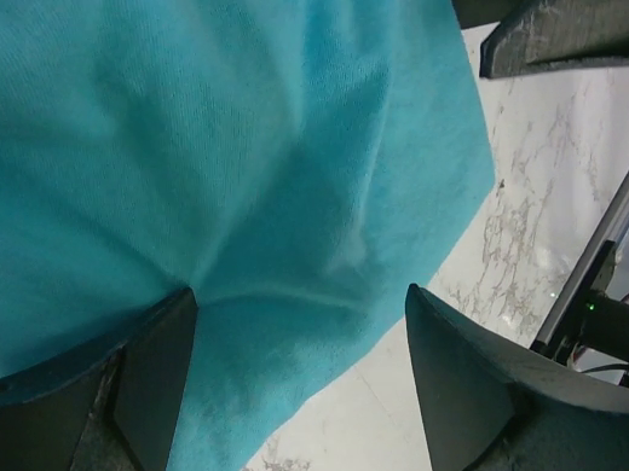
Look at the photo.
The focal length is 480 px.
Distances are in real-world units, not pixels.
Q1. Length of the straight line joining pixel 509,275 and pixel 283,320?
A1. 0.284 metres

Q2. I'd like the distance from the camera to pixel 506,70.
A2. 0.153 metres

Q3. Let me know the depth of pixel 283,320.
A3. 0.150 metres

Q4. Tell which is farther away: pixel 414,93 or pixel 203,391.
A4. Pixel 414,93

